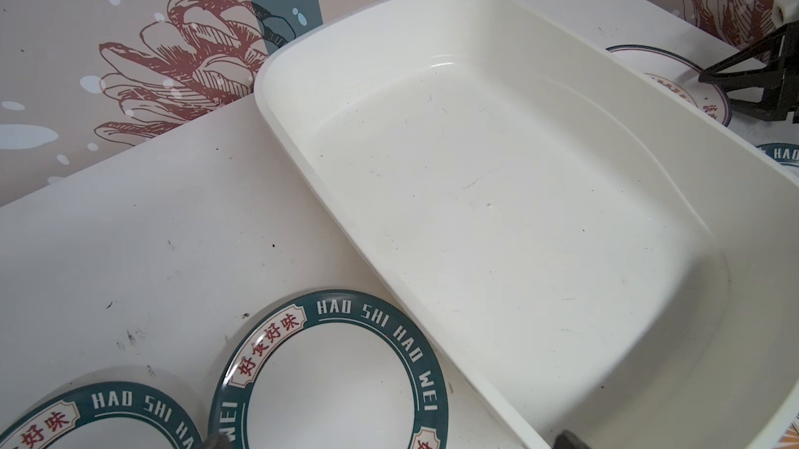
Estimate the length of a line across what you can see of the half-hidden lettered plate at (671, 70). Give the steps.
Actual span ~ 15.8 cm
Edge pixels: (629, 44), (729, 107)
Apparent span = sqrt((729 - 629)**2 + (107 - 44)**2) = 118 px
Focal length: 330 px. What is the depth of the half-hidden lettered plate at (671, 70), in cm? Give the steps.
Depth = focal length * actual span / apparent span = 330 * 15.8 / 118 = 44.2 cm
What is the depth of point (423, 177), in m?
0.37
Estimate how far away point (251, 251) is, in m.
0.33
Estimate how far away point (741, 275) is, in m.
0.30
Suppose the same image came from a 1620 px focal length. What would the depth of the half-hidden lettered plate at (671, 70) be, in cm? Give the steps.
Depth = focal length * actual span / apparent span = 1620 * 15.8 / 118 = 216.9 cm
